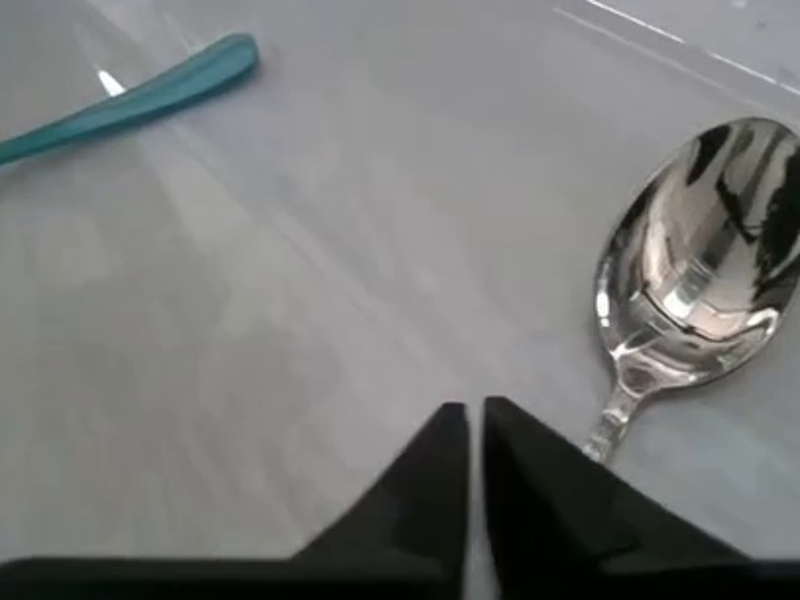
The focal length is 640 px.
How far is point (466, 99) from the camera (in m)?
0.146
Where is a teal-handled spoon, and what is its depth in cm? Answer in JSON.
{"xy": [118, 115], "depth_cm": 15.2}
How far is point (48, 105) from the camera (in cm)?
16.3
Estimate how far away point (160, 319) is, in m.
0.122
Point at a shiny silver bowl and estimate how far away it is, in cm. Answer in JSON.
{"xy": [714, 213], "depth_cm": 11.9}
